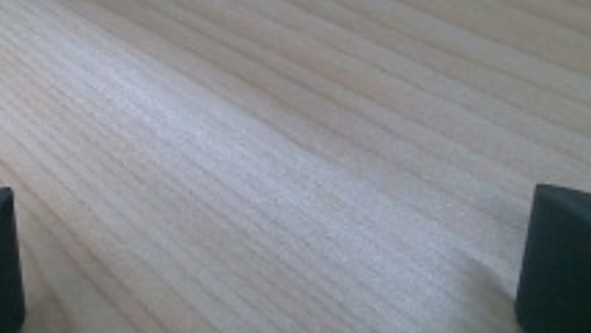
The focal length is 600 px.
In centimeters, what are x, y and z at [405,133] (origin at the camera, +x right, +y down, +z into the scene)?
(1.7, -0.5, 9.9)

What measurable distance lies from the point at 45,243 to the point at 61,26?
0.04 metres

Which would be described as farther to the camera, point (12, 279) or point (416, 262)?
point (416, 262)

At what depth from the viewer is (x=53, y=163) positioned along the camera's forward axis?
8.9cm

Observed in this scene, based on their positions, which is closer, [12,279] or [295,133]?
[12,279]

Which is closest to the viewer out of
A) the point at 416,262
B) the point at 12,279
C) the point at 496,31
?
the point at 12,279

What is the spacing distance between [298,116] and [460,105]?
0.03m

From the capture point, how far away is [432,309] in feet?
0.28

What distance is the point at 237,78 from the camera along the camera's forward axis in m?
0.10

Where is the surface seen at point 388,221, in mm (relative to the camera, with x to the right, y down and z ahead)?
(13, 8, 91)

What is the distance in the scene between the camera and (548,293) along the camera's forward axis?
0.239ft

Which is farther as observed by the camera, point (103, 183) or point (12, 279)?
point (103, 183)

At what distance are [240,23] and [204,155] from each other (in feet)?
0.09

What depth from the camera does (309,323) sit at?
8.2cm

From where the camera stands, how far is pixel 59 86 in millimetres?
96

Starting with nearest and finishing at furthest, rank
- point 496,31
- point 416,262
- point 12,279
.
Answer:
point 12,279, point 416,262, point 496,31

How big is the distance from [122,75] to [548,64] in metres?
0.07

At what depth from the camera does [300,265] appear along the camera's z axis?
86 millimetres

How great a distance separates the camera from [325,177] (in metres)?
0.09

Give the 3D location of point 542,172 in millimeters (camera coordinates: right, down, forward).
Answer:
(37, 1, 98)

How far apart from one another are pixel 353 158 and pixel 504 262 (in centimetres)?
2.6

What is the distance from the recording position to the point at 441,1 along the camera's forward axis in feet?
0.38

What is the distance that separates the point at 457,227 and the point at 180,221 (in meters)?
0.04
